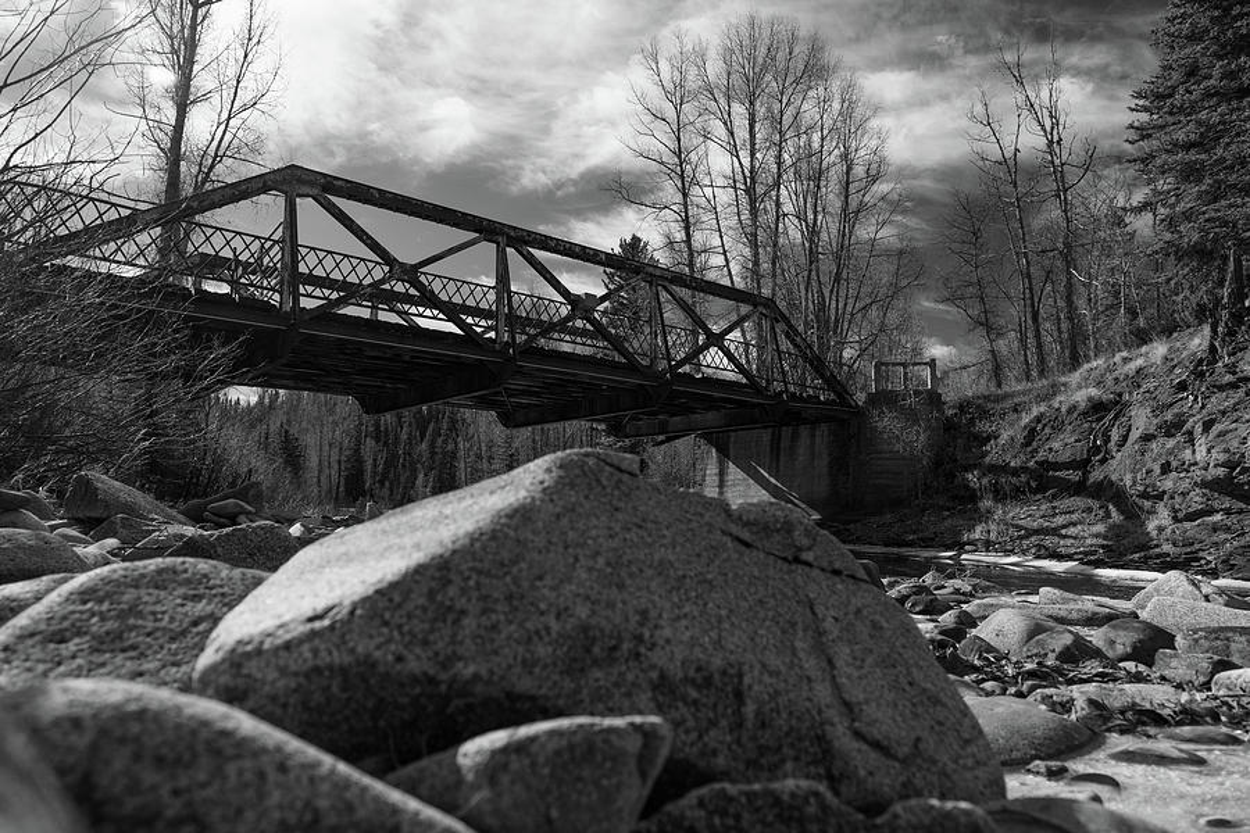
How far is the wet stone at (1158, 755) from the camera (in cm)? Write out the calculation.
Endpoints: (1109, 754), (1206, 759)
Actual size ≈ 38.6 cm
Size in pixels = √((1206 − 1109)² + (759 − 754)²) = 97 px
Focal length ≈ 850 px
Distance = focal length × actual size ÷ size in pixels = 850 × 38.6 ÷ 97 = 338.2 cm
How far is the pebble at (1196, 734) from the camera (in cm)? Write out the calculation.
Endpoints: (1158, 735), (1245, 738)
Actual size ≈ 37.0 cm
Size in pixels = √((1245 − 1158)² + (738 − 735)²) = 87 px
Distance = focal length × actual size ÷ size in pixels = 850 × 37.0 ÷ 87 = 361.5 cm
